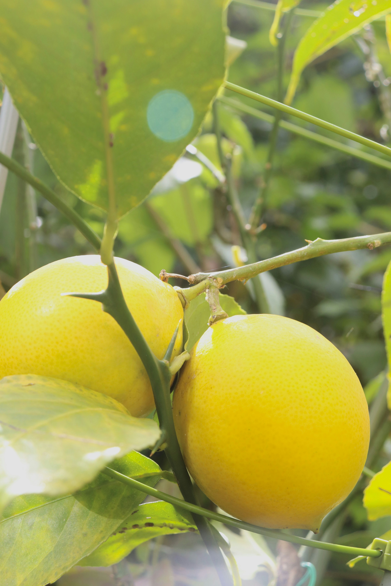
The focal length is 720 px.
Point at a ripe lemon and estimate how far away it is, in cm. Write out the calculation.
Location: (271, 422)
Opposite edges: (229, 318), (315, 531)
Apparent size = √((315 - 229)² + (531 - 318)²) = 230 px
Physical size ≈ 7.7 cm
Depth = focal length × physical size / apparent size = 720 × 7.7 / 230 = 24.1 cm
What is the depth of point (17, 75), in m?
0.201
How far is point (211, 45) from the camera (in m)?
0.199
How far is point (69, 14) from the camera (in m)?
0.192
